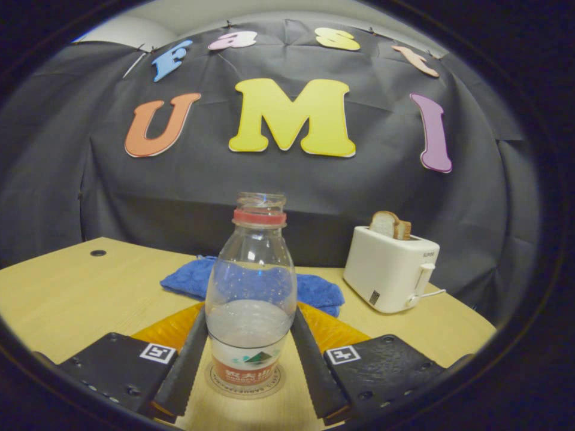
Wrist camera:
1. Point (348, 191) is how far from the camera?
50.1 cm
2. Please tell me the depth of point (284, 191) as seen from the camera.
51.5 cm
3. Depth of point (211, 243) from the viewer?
55.1 cm
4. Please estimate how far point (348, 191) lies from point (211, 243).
43.8 cm
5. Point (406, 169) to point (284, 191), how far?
37.4 cm
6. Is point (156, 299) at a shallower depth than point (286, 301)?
no
